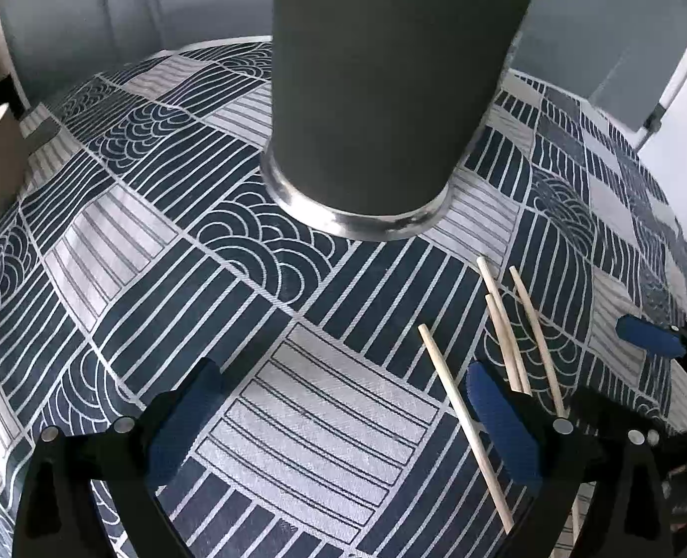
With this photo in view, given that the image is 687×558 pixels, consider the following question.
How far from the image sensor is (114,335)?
11.2 centimetres

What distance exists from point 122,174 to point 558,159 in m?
0.372

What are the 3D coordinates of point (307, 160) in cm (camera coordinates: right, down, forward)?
(-1.6, -5.3, 13.0)

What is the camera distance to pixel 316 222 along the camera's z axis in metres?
0.152

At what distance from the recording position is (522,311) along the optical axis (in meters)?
0.147

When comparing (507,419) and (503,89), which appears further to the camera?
(503,89)

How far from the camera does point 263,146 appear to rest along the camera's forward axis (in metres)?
0.176

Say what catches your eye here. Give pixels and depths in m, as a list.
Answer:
- tall black metal cup (383, 80): 0.085 m

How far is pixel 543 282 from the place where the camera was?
15.9 cm

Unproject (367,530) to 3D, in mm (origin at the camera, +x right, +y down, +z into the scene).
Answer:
(10, 101, 92)

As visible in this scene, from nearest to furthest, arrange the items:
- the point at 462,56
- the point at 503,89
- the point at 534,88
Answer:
the point at 462,56 → the point at 503,89 → the point at 534,88

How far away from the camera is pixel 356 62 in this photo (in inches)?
3.19

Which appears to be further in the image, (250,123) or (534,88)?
(534,88)

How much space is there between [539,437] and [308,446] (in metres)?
0.083

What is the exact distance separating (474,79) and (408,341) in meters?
0.110

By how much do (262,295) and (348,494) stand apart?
92 mm

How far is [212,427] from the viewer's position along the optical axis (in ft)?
0.340

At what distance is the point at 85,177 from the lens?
14.9 centimetres
